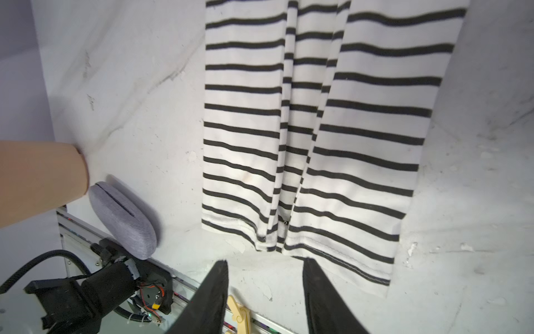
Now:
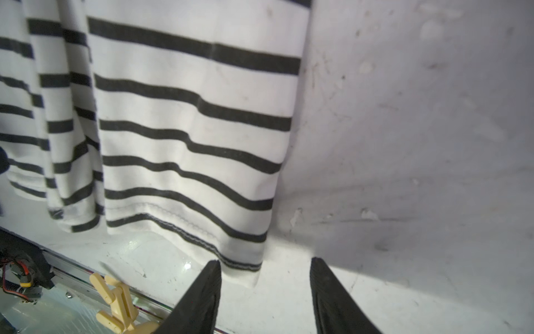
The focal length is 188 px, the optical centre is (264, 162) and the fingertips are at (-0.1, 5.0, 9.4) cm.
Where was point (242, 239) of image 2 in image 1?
[380, 260]
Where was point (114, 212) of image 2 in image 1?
[292, 240]
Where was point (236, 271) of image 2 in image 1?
[374, 284]
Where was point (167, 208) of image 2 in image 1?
[318, 240]
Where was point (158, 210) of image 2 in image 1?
[312, 241]
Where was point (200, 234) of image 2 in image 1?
[344, 258]
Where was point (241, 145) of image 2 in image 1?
[382, 203]
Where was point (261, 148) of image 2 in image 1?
[394, 205]
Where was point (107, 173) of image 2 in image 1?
[294, 216]
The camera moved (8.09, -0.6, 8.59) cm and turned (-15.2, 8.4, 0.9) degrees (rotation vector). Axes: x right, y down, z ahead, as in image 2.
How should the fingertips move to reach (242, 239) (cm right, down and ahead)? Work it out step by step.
Same point in image 1: (380, 260)
Lens distortion: small
With the camera's turn undone = (380, 260) rotated by (15.2, -8.4, -0.9) degrees = (338, 197)
Shift in x = 338 - 242 = 96 px
Pixels from centre = 338 - 264 = 74 px
Depth = (focal length * move right - pixels from centre * move ahead) / shift = (188 * 8.09 - 74 * 8.59) / 96 = (1520.92 - 635.66) / 96 = 885.26 / 96 = 9.2 cm
Right of the camera ≈ -1.1 cm
Down from the camera ≈ 3.5 cm
Offset = (right, down, depth) - fingertips = (-1.1, 3.5, 9.2) - (-0.1, 5.0, 9.4) = (-1.0, -1.5, -0.2) cm
Between the fingers? maybe
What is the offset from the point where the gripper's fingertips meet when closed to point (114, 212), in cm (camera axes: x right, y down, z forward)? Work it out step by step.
Same point in image 1: (292, 240)
Lens distortion: small
With the camera's turn undone = (292, 240) rotated by (15.2, -8.4, -0.9) degrees = (264, 185)
Shift in x = 264 - 114 = 150 px
Pixels from centre = 264 - 264 = 0 px
Depth = (focal length * move right - pixels from centre * move ahead) / shift = (188 * 8.09 - 0 * 8.59) / 150 = (1520.92 - 0) / 150 = 1520.92 / 150 = 10.1 cm
Right of the camera ≈ -8.1 cm
Down from the camera ≈ 2.5 cm
Offset = (right, down, depth) - fingertips = (-8.1, 2.5, 10.1) - (-0.1, 5.0, 9.4) = (-8.0, -2.5, 0.7) cm
Between the fingers? no
